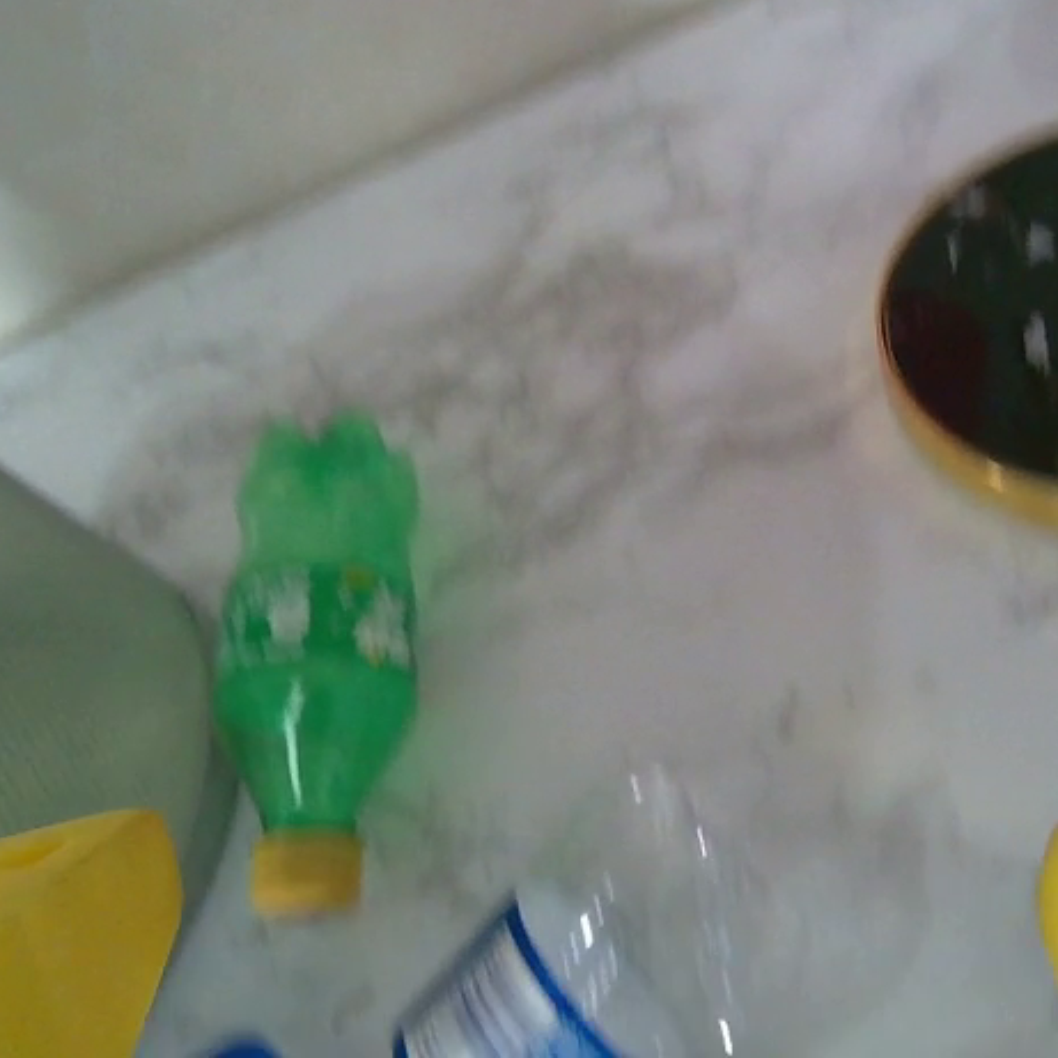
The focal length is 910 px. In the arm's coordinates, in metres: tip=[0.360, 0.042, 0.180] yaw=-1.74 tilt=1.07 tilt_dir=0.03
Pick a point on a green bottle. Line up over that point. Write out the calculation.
Green bottle: pixel (315, 668)
Going straight down, the gripper lands at: (838, 1017)
Offset right in the picture ≈ -0.126 m
Offset up in the picture ≈ 0.086 m
Picture right, in the arm's axes = (cos(yaw), sin(yaw)) = (cos(-1.74), sin(-1.74)) = (-0.168, -0.986)
Picture up, in the arm's axes = (-sin(yaw), cos(yaw)) = (0.986, -0.168)
Move = offset right × picture right + offset up × picture up = -0.126 × (-0.168, -0.986) + 0.086 × (0.986, -0.168) = (0.106, 0.110) m
Goal = tip + move = (0.360, 0.042) + (0.106, 0.110) = (0.466, 0.152) m
Distance to move = √(0.106² + 0.110²) = 0.153 m
Lined up to begin with (within 0.02 m)? 0.153 ≥ 0.02, so no
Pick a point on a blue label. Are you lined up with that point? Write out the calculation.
Blue label: pixel (499, 1006)
Going straight down, the gripper lands at: (838, 1017)
Offset right in the picture ≈ -0.063 m
Offset up in the picture ≈ -0.002 m
Picture right, in the arm's axes = (cos(yaw), sin(yaw)) = (cos(-1.74), sin(-1.74)) = (-0.168, -0.986)
Picture up, in the arm's axes = (-sin(yaw), cos(yaw)) = (0.986, -0.168)
Move = offset right × picture right + offset up × picture up = -0.063 × (-0.168, -0.986) + (-0.002) × (0.986, -0.168) = (0.009, 0.062) m
Goal = tip + move = (0.360, 0.042) + (0.009, 0.062) = (0.369, 0.104) m
Distance to move = √(0.009² + 0.062²) = 0.063 m
Lined up (within 0.02 m)? 0.063 ≥ 0.02, so no
